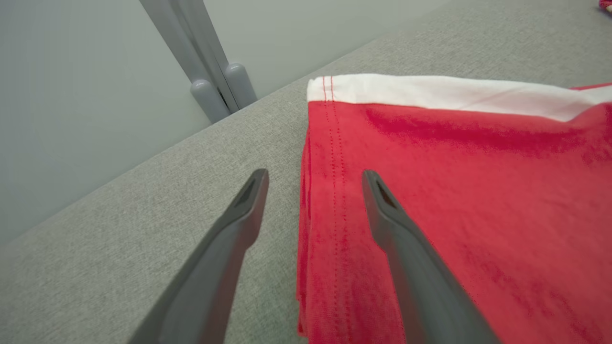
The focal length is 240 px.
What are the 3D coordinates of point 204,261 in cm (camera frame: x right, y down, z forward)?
(-2.9, 2.7, 6.5)

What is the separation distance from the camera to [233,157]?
7.04 inches

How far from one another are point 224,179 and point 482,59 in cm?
25.9

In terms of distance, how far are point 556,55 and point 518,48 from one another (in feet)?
0.110

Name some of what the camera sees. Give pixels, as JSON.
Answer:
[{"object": "folded red shorts", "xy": [454, 191]}]

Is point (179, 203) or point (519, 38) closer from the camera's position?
point (179, 203)

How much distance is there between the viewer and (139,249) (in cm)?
13.9

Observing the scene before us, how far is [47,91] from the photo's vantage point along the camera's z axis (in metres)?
0.250

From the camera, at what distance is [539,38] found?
0.758ft

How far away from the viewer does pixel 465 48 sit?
0.236 m

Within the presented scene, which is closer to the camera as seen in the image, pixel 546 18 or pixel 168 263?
pixel 168 263

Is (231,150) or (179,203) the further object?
(231,150)

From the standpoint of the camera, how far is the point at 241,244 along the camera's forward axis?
0.078 metres

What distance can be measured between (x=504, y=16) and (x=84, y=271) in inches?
18.42

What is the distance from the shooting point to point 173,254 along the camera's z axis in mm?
134

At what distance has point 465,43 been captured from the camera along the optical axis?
0.241 meters

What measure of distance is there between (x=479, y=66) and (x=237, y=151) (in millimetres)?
233

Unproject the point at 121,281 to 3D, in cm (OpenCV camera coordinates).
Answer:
(-10.6, 6.7, 12.9)
